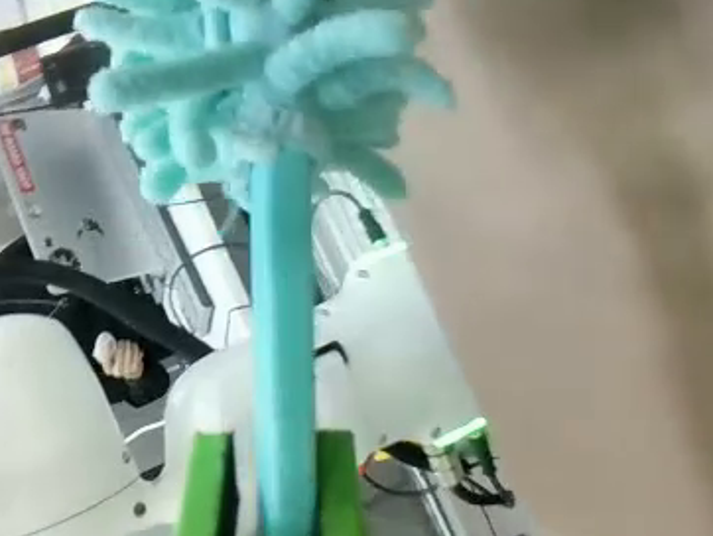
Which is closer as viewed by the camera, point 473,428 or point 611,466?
point 611,466

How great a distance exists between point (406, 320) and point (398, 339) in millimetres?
15

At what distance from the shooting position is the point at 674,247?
192 millimetres

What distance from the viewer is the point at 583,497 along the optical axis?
0.901 feet

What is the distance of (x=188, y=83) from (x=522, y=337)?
203 millimetres

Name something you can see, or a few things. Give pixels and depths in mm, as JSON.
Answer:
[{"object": "teal stick", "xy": [278, 314], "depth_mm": 115}]

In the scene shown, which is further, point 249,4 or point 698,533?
point 698,533

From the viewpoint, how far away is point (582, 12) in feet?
0.618

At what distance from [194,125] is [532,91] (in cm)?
14.1

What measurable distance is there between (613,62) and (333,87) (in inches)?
4.35

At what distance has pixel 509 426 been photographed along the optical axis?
0.311 metres

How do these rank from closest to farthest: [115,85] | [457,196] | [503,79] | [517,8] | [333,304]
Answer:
[115,85], [517,8], [503,79], [457,196], [333,304]

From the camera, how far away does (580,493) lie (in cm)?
27.6

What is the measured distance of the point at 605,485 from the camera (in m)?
0.258

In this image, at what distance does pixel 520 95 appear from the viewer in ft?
0.744

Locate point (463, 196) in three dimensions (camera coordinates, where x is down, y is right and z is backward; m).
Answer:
(-0.029, 0.043, -0.280)

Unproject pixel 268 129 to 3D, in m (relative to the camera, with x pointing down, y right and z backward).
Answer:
(-0.022, -0.013, -0.110)

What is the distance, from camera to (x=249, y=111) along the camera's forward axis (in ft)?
0.359
